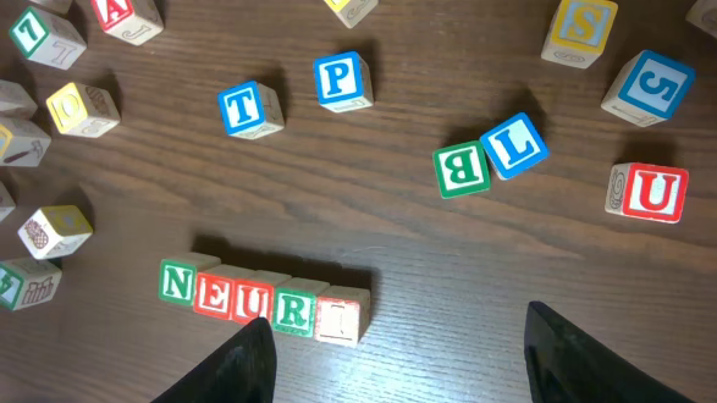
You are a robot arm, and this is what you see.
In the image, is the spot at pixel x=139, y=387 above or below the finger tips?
below
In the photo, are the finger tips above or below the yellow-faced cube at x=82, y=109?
below
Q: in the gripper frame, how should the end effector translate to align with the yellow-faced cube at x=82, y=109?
22.9 cm to the left, 1.0 cm up
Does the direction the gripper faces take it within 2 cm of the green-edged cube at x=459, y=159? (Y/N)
N
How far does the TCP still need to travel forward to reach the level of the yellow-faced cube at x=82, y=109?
22.1 cm
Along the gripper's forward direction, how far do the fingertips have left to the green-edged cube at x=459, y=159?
15.5 cm
